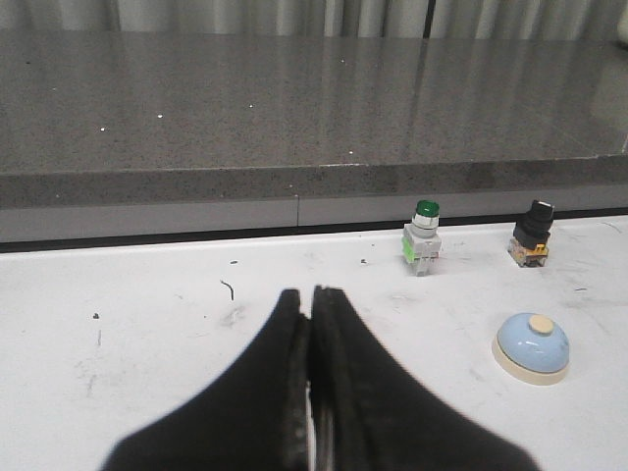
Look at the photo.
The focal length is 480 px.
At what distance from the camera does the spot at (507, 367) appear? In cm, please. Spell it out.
Forty-two centimetres
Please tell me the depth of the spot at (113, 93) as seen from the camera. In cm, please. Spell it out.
Sixty-nine centimetres
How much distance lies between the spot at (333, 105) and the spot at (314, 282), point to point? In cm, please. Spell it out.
Thirty centimetres
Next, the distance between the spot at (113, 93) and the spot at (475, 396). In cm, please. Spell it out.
Sixty centimetres
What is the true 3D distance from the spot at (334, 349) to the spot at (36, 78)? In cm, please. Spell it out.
Seventy-nine centimetres
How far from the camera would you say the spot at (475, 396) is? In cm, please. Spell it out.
Forty centimetres
